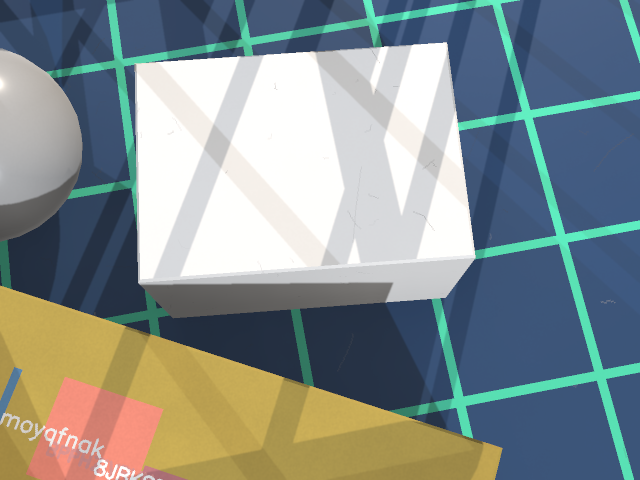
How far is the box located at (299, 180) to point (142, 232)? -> 0.049 meters
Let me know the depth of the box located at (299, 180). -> Close to 0.244 meters.
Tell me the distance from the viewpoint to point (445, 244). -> Roughly 0.238 meters from the viewpoint.
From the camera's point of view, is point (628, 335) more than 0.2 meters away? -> Yes
